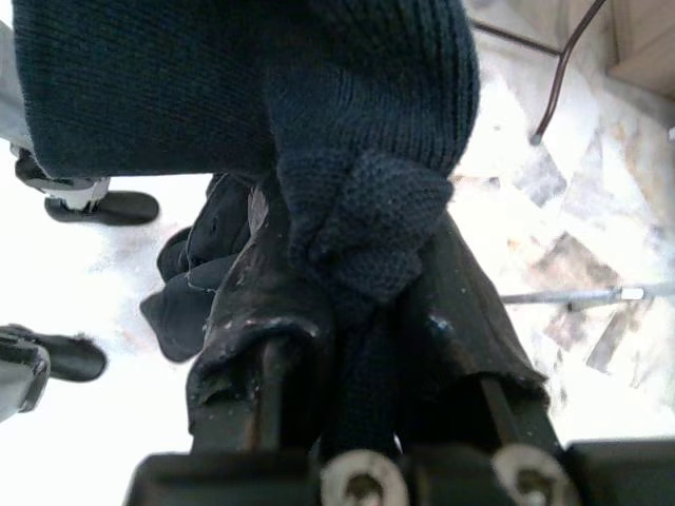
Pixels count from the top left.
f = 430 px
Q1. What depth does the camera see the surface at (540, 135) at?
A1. 45 inches

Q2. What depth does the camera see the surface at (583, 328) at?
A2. 43 inches

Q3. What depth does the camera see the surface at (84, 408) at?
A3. 28 inches

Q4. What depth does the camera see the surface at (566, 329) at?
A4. 42 inches

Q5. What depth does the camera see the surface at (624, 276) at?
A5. 45 inches

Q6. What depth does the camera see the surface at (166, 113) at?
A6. 3 inches

